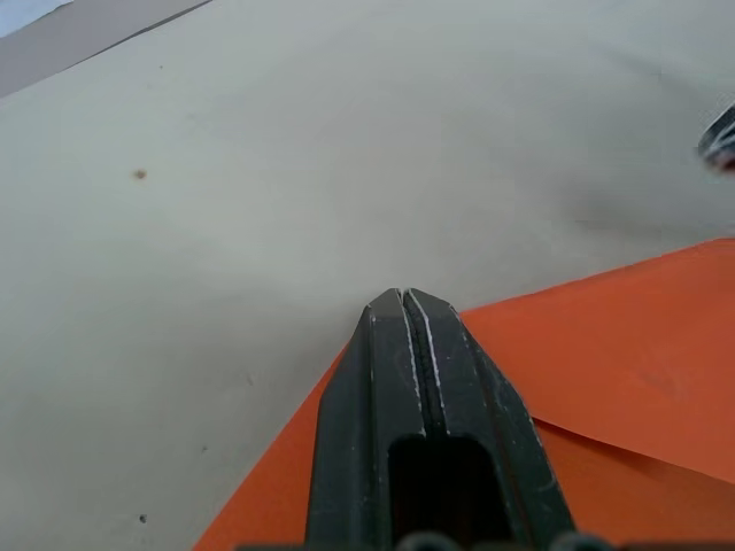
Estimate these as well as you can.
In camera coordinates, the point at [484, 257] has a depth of 11 cm.
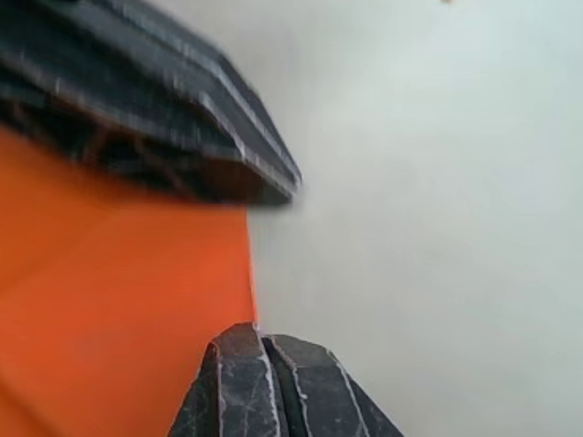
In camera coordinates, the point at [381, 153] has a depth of 12 cm.
